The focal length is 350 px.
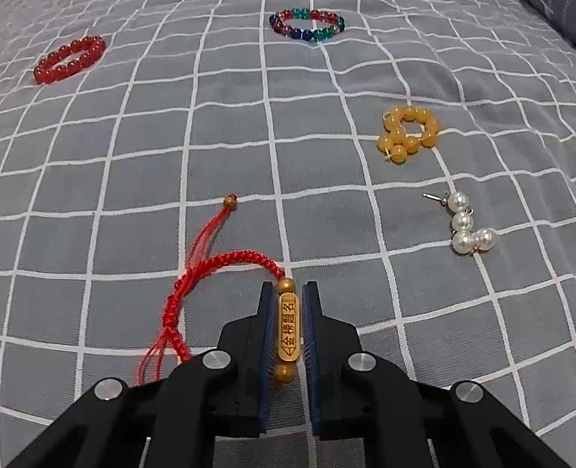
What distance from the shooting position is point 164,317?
0.140m

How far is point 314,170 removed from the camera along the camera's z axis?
0.182 metres

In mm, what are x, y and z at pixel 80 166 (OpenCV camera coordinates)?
(-126, -39, 181)

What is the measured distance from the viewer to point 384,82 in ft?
0.725

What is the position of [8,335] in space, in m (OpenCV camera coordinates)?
(-0.142, 0.055, 0.128)

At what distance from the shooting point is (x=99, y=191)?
173 mm

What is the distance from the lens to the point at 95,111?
8.04 inches

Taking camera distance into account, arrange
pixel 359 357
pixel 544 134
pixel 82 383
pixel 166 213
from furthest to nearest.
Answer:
pixel 544 134 > pixel 166 213 > pixel 82 383 > pixel 359 357

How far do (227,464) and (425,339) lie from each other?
9.8cm

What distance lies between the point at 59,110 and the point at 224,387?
241 mm

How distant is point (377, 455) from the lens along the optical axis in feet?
0.178

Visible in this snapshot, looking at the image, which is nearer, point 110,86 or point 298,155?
point 298,155

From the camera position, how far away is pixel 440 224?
17.0 centimetres

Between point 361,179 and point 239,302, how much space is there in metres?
0.091

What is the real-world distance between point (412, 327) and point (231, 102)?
16.8 cm

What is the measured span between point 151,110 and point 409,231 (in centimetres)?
17.4

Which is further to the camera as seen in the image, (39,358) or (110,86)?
(110,86)

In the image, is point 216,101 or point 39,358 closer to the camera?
point 39,358

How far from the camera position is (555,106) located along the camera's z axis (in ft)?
0.697

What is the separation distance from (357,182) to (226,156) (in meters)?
0.073

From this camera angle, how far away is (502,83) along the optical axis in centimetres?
22.3

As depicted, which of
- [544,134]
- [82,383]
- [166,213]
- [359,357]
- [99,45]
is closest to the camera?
[359,357]

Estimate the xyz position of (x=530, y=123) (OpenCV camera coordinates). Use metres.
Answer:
(0.183, -0.080, 0.205)
